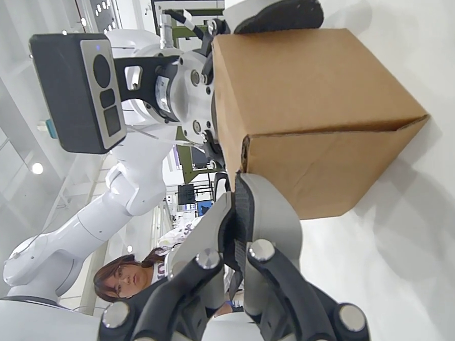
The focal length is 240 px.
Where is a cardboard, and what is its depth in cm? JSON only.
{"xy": [310, 112], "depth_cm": 10.0}
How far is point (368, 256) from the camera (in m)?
0.158
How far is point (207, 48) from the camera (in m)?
0.176
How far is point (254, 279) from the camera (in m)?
0.088
